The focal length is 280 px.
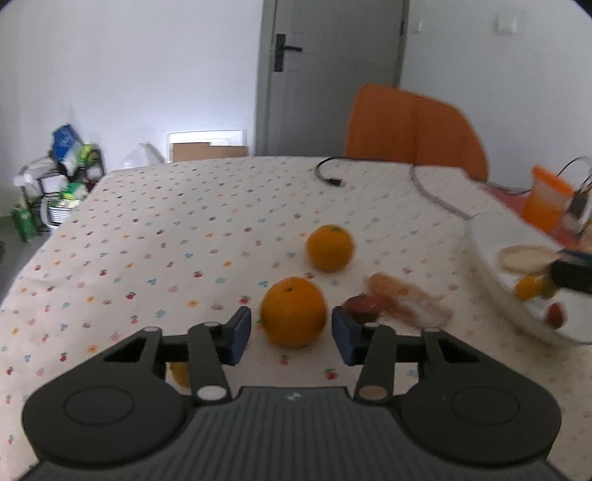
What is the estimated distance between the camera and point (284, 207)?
0.305 meters

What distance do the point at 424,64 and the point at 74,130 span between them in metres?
2.161

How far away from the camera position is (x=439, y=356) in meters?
0.072

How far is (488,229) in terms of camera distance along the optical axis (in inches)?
10.16

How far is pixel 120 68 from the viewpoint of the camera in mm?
1104

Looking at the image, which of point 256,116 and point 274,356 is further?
point 256,116

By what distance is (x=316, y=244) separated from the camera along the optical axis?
21.6cm

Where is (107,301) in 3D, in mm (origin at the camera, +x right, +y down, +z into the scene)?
(-142, 42, 172)

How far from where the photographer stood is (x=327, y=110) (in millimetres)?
1507

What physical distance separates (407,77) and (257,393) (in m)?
1.826

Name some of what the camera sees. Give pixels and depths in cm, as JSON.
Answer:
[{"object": "flower-print worktop", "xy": [167, 237], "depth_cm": 24.5}]

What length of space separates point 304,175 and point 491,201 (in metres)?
0.356

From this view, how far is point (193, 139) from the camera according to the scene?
145.8cm

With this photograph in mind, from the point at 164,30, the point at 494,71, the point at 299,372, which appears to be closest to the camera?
the point at 299,372

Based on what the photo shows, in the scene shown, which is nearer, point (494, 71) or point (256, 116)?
point (494, 71)

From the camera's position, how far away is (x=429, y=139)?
0.677 meters

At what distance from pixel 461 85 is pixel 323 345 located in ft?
4.545

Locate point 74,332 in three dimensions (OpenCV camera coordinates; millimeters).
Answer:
(-156, 61, 143)
